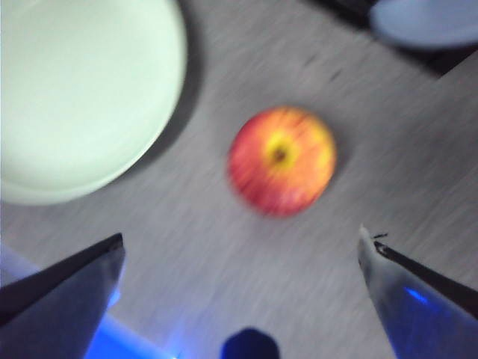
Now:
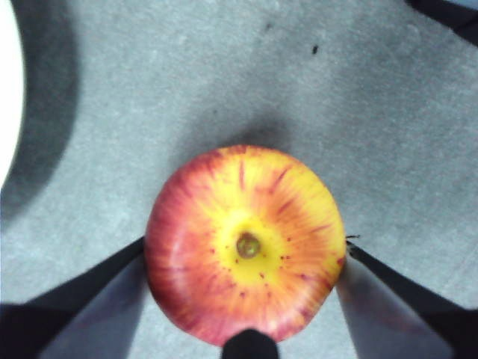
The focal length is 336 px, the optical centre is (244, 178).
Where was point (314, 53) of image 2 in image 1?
[332, 79]
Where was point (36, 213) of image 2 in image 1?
[165, 159]
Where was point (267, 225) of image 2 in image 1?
[297, 142]
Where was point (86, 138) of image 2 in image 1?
[198, 119]
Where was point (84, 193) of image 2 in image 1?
[193, 149]
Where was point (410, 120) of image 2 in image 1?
[391, 120]
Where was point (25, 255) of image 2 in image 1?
[156, 182]
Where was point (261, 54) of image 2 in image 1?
[301, 79]
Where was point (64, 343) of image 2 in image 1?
on the gripper
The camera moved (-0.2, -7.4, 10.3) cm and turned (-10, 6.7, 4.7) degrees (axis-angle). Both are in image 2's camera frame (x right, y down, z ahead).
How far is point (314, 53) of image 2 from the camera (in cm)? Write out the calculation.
Match in image 1: (332, 79)
Lens distortion: small
Corrected for the turn = (332, 79) rotated by (10, -6.7, -4.7) degrees = (285, 8)
Parallax in y = 8 - 53 = -45 px
Pixels from centre = 8 - 178 = -170 px
Depth = (focal length · move down - pixels from centre · move ahead) / parallax = (336 · (-7.4) - (-170) · 10.3) / (-45) = (-2486.4 - (-1751)) / (-45) = -735.4 / (-45) = 16.3 cm
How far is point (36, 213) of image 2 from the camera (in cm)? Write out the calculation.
Match in image 1: (165, 159)
Lens distortion: small
Corrected for the turn = (165, 159) rotated by (10, -6.7, -4.7) degrees = (116, 106)
Parallax in y = 106 - 213 = -107 px
Pixels from centre = 106 - 178 = -72 px
Depth = (focal length · move down - pixels from centre · move ahead) / parallax = (336 · (-7.4) - (-72) · 10.3) / (-107) = (-2486.4 - (-741.6)) / (-107) = -1744.8 / (-107) = 16.3 cm
